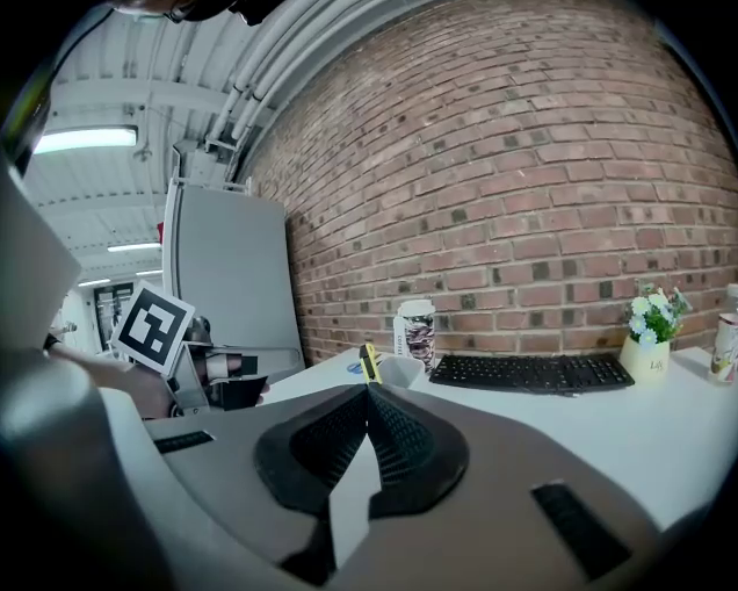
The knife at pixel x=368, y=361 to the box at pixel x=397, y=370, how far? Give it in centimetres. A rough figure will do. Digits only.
7
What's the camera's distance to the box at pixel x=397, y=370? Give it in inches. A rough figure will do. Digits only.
13
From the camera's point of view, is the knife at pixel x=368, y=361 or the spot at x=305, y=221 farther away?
spot at x=305, y=221
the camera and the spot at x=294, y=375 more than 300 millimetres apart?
Yep
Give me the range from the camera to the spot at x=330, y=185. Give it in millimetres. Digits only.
677
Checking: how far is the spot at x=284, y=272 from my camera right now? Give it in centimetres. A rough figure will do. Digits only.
80
